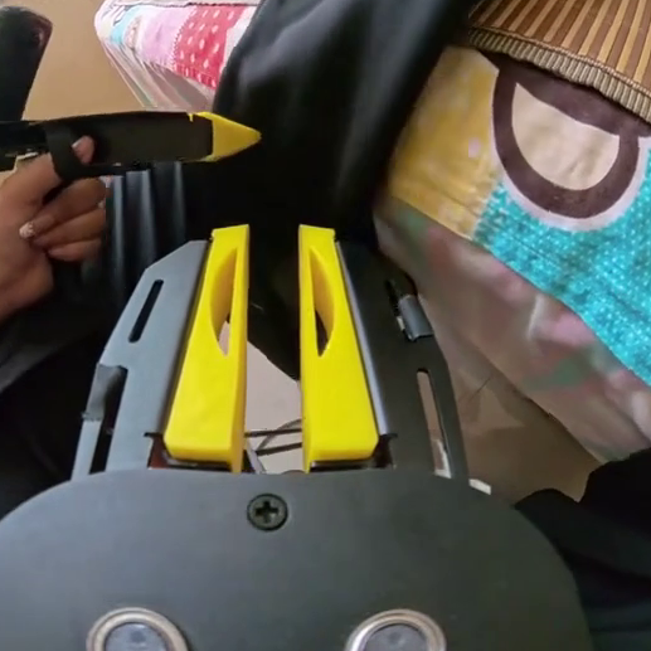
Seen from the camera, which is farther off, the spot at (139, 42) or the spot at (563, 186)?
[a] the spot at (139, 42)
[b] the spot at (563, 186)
a
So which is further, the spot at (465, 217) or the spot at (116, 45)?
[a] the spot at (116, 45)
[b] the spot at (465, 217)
a
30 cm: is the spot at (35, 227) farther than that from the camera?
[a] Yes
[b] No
b
